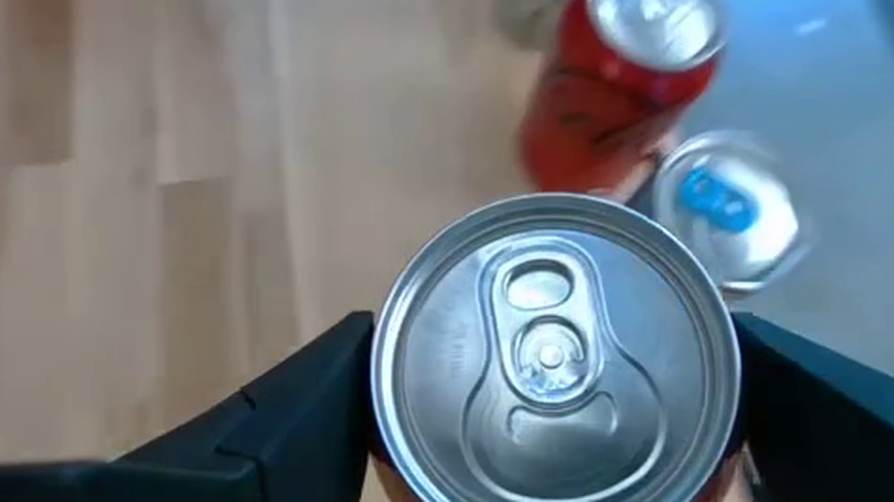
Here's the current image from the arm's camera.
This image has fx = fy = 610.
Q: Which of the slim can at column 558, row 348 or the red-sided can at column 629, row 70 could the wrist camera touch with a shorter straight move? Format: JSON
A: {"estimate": "the slim can"}
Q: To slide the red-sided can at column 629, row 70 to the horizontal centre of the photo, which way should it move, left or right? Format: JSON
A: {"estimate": "left"}
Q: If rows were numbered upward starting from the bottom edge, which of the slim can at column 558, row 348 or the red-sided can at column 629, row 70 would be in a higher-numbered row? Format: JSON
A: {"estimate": "the red-sided can"}
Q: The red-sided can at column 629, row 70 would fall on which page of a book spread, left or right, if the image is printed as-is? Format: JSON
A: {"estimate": "right"}
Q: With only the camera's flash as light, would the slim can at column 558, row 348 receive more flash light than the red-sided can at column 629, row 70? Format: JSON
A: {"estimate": "yes"}
